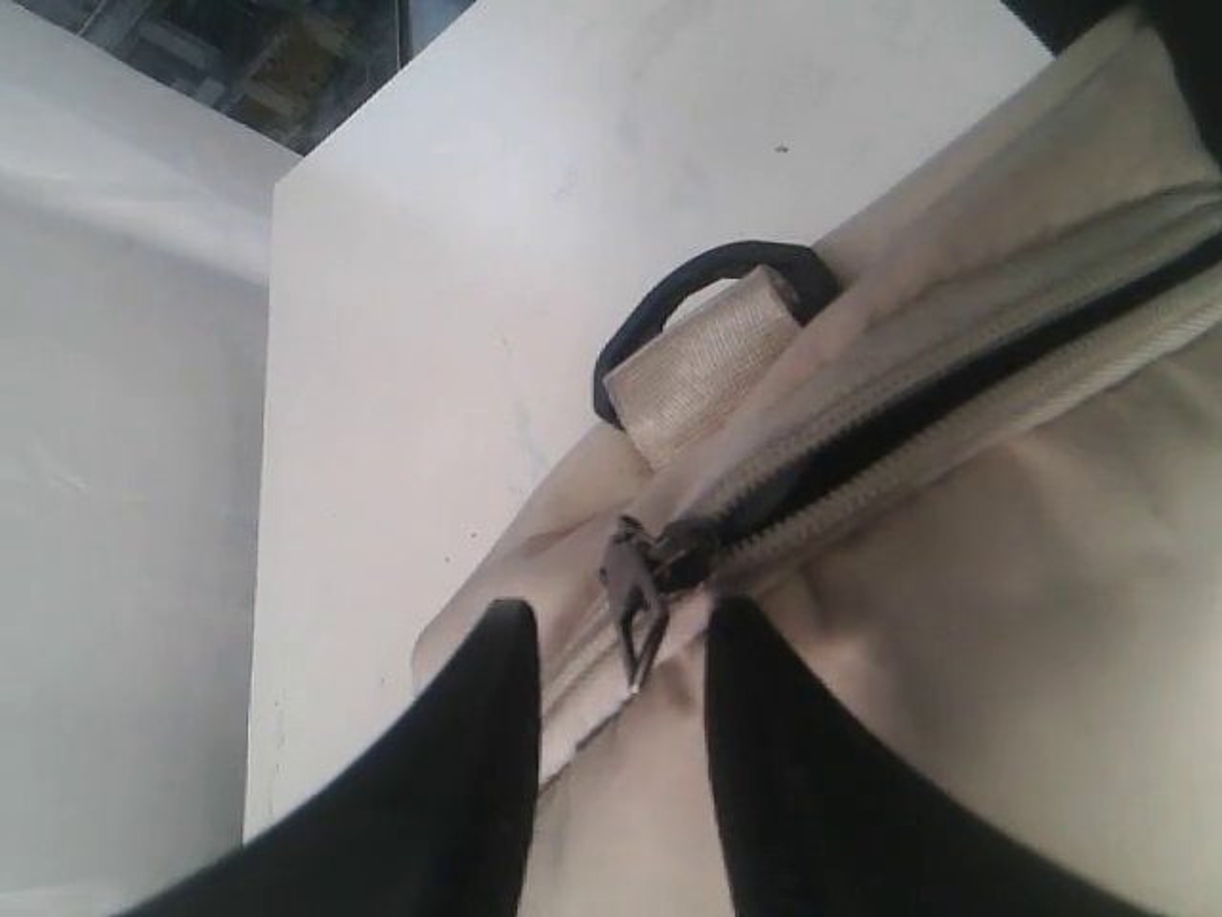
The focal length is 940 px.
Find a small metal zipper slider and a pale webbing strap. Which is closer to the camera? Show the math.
Small metal zipper slider: pixel (646, 572), depth ≈ 12.1 cm
Pale webbing strap: pixel (676, 390), depth ≈ 16.0 cm
Compare the depths: 12.1 < 16.0
Closer: small metal zipper slider
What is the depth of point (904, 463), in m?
0.13
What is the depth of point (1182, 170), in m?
0.14
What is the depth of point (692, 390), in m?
0.16
